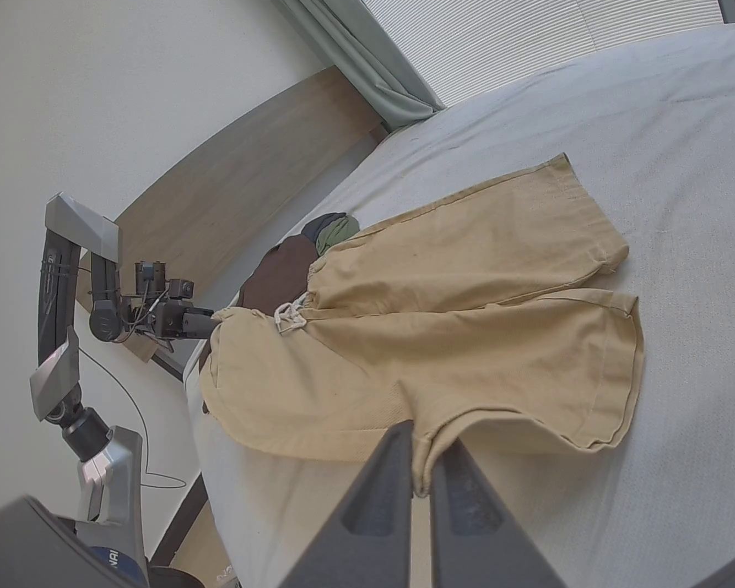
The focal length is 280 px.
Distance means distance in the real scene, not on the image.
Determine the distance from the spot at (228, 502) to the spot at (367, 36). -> About 153.0 centimetres.
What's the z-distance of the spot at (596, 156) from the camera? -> About 26.6 centimetres.
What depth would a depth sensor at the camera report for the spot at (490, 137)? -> About 52.4 centimetres.
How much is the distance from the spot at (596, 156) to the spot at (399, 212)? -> About 35.6 centimetres.
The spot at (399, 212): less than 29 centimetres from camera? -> No.
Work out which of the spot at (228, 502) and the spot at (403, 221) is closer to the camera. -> The spot at (228, 502).
